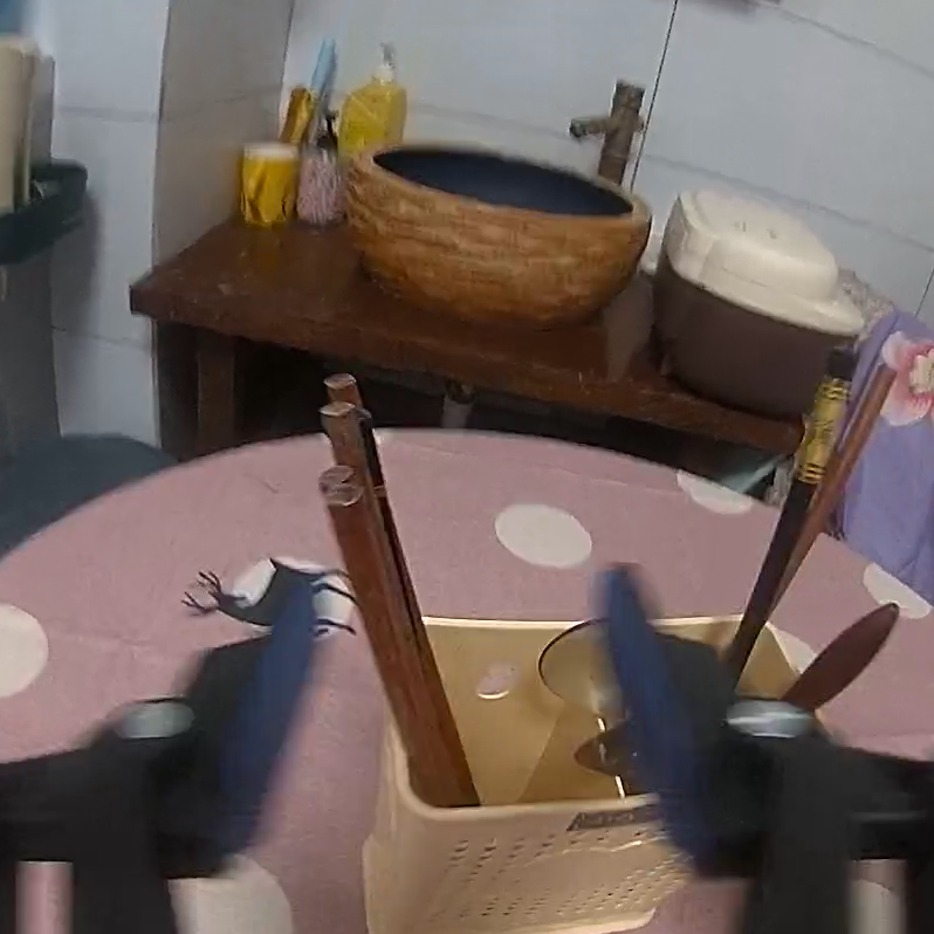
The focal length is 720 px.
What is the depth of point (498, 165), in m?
1.020
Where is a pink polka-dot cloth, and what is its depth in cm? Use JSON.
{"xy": [533, 551], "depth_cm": 50.0}
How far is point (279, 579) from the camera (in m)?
0.430
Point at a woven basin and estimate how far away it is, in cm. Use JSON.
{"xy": [481, 234], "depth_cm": 73.5}
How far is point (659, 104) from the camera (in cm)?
104.4
